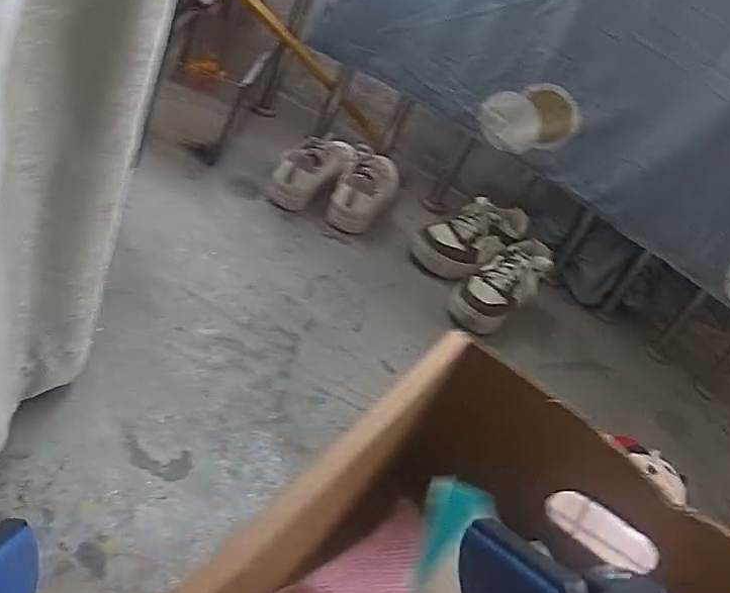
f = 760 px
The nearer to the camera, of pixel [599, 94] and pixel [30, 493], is pixel [30, 493].
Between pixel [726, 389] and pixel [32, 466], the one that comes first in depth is pixel [32, 466].
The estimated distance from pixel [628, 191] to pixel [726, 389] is 52 cm.
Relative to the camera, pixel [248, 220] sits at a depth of 136 cm.
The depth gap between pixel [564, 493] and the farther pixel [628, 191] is 98 cm.
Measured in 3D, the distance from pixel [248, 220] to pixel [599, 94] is 70 cm.
